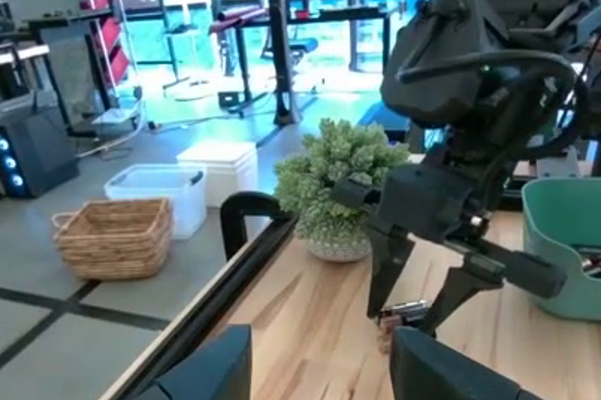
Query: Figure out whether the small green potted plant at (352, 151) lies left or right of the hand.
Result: right
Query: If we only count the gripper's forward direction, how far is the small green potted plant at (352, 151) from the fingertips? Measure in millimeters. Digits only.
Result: 385
